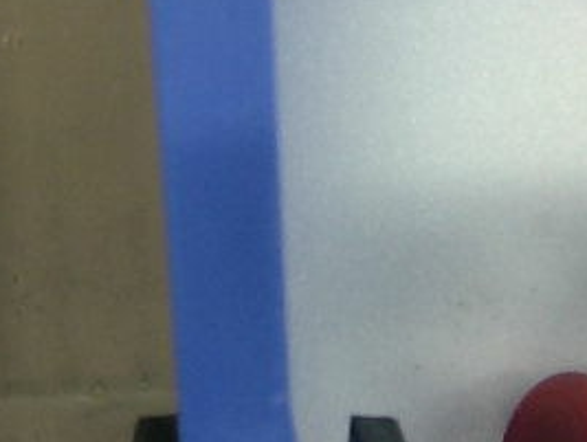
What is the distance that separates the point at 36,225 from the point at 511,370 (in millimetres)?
112

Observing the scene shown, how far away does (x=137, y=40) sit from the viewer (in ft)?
0.731

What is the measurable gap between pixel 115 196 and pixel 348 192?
5.5 cm

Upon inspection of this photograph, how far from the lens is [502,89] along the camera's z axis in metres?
0.215

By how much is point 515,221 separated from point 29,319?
0.114 metres

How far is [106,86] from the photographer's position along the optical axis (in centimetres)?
22.5

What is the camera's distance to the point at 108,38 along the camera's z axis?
222 millimetres

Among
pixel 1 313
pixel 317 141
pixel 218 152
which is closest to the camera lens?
pixel 218 152

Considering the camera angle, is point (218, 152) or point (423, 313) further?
point (423, 313)

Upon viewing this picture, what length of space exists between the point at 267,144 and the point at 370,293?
0.438 feet

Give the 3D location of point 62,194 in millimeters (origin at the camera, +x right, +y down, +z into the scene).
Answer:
(-53, -6, 232)

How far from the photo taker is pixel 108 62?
0.224 meters

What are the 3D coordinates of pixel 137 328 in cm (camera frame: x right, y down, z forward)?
(-3.8, 2.6, 24.6)

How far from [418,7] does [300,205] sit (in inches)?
1.89

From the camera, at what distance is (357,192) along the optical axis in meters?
0.218

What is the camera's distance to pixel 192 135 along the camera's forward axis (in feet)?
0.309

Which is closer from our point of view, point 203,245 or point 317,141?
point 203,245

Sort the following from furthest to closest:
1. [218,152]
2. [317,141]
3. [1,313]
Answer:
[1,313] → [317,141] → [218,152]

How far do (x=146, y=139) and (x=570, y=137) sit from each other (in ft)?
0.303

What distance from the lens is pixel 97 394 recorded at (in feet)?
0.820

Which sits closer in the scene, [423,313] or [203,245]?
[203,245]

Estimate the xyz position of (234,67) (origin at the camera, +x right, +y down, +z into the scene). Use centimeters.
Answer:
(-0.5, -1.4, 9.2)

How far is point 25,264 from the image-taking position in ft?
0.777
